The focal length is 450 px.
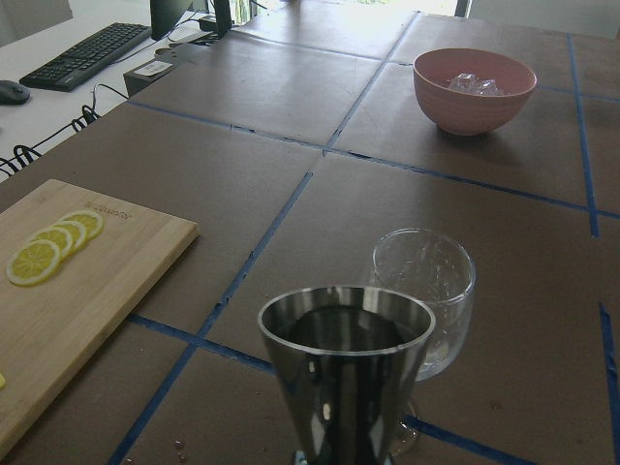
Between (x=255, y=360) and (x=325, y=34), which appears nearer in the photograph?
(x=255, y=360)

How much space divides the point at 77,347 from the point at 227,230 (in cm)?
22.2

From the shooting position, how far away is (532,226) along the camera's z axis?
1.962ft

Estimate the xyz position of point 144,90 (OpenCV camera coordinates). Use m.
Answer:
(-0.320, -0.280, 0.871)

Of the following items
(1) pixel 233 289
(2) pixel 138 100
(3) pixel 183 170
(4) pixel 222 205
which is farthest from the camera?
(2) pixel 138 100

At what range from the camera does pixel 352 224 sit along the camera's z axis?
1.951 ft

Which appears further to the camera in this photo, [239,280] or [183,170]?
[183,170]

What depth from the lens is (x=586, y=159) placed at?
71.8 centimetres

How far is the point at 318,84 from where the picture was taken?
0.90 m

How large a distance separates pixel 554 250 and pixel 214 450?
0.46m

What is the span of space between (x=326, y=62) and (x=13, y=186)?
65.1 centimetres

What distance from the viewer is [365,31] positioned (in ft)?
3.71

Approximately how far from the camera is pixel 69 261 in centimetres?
51.4

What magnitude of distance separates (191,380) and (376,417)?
0.27 meters

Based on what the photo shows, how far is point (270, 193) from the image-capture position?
2.101 ft

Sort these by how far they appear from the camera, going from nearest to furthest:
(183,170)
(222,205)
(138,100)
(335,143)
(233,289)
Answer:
(233,289), (222,205), (183,170), (335,143), (138,100)

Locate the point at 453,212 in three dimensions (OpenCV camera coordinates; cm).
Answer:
(19.6, -3.1, 61.6)

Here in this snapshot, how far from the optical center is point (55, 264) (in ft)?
1.64

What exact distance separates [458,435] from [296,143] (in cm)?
49.8

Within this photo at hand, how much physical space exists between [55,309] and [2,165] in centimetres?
49.2

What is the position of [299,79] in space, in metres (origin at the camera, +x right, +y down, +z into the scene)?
(-0.021, -0.315, 0.914)

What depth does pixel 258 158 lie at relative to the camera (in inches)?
27.78

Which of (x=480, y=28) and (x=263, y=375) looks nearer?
(x=263, y=375)
